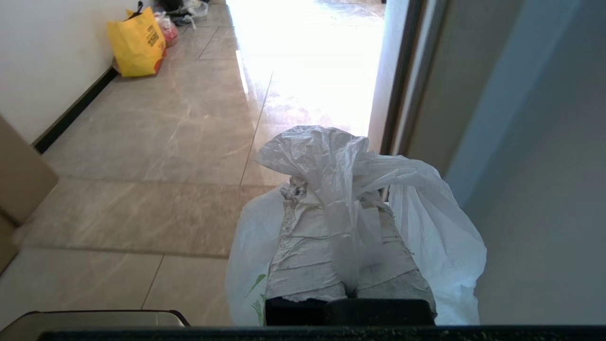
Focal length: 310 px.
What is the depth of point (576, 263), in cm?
33.1
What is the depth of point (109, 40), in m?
1.49
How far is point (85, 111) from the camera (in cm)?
132.1
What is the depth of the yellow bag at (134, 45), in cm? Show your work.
Actual size ≈ 25.6 cm
Edge pixels: (113, 53), (163, 36)
Apparent size = √((163 - 113)² + (53 - 36)²) = 53 px
Distance from the camera = focal length · actual size / apparent size = 310 · 25.6 / 53 = 149.7 cm
